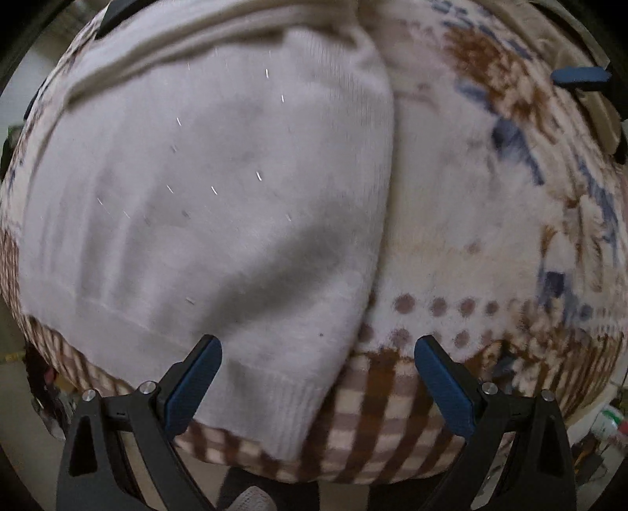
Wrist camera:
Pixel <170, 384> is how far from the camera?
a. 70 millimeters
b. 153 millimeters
a

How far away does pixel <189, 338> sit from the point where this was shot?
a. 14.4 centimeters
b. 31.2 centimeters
a

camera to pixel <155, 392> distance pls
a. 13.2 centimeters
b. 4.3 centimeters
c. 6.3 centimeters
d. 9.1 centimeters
c

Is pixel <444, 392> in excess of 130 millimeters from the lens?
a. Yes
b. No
b

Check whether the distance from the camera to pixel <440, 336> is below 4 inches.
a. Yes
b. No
b

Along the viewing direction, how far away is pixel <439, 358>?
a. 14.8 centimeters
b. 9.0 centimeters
b

